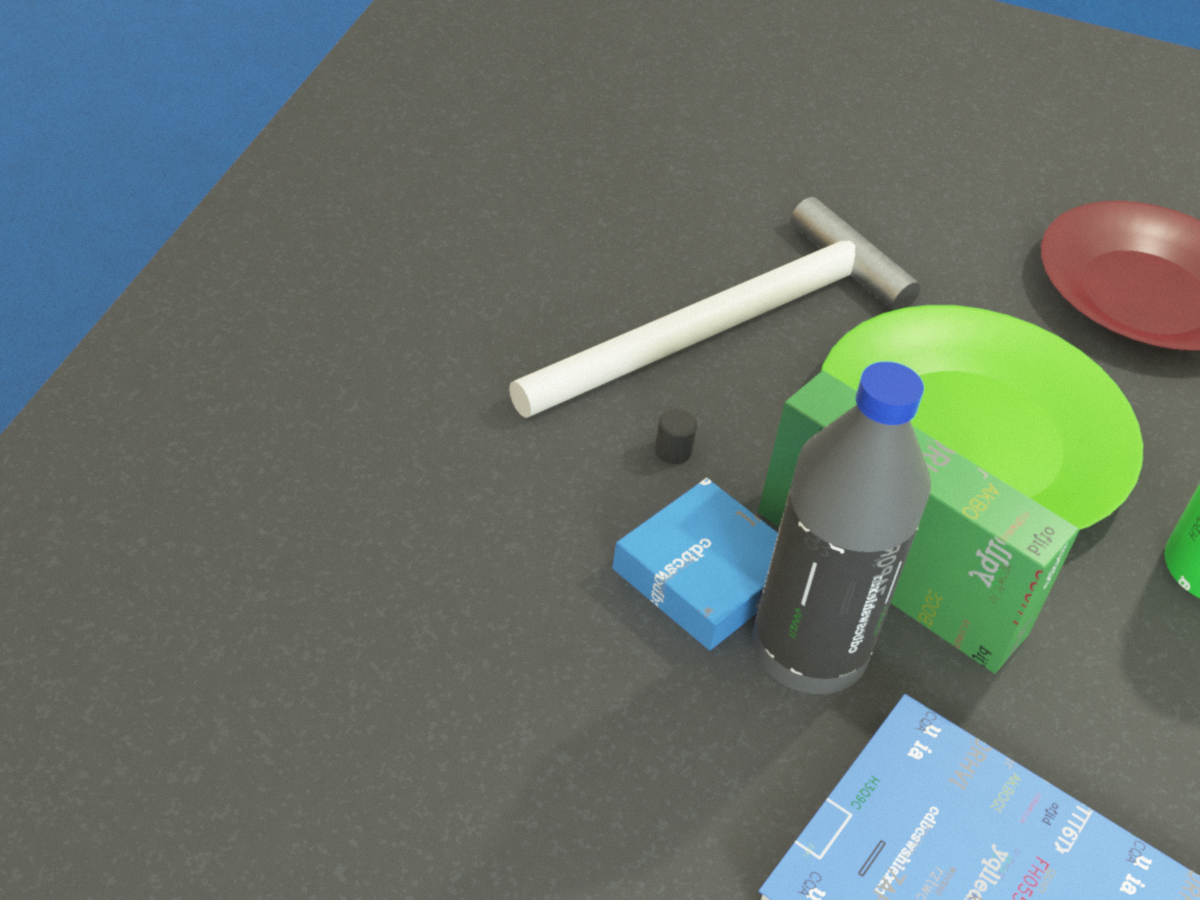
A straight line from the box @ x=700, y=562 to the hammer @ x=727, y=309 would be 0.226m long.
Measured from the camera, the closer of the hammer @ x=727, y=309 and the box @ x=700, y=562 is the box.
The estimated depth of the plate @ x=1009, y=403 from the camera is 1.020m.
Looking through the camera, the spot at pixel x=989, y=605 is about 0.843m away.
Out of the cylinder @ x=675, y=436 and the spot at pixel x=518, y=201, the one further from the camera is the spot at pixel x=518, y=201.
